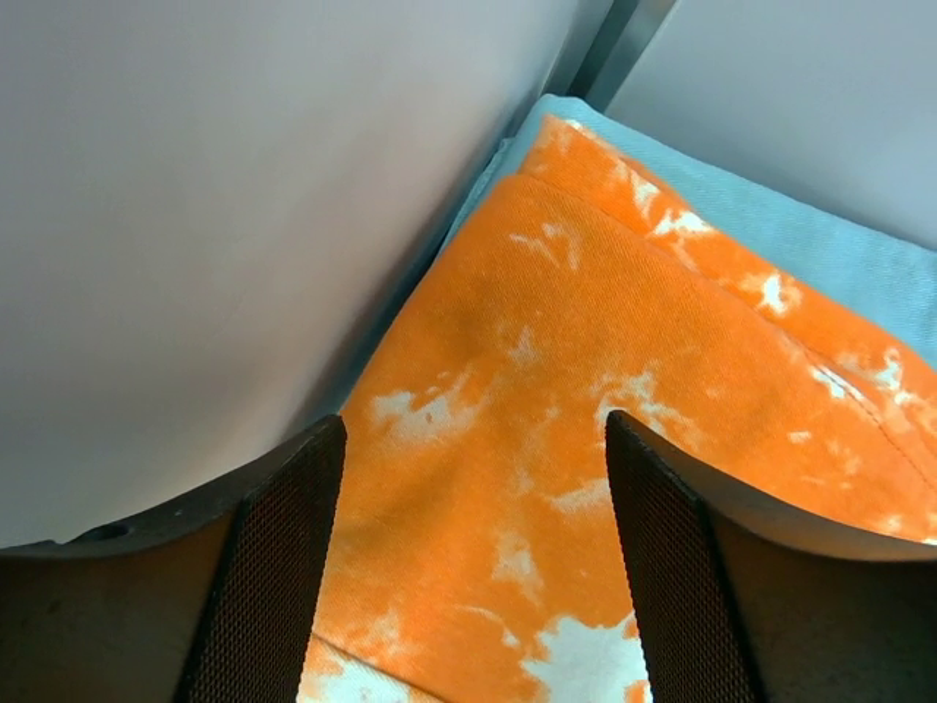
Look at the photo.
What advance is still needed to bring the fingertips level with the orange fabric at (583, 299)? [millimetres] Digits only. 50
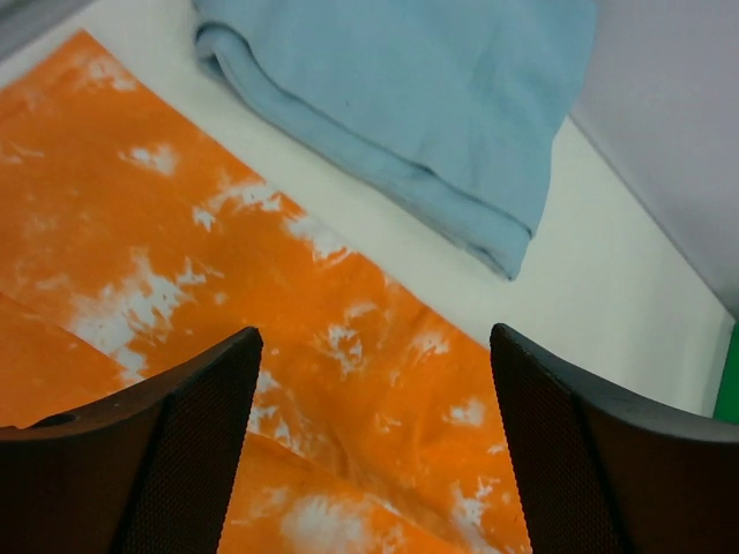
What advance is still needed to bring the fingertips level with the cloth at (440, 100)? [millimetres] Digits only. 278
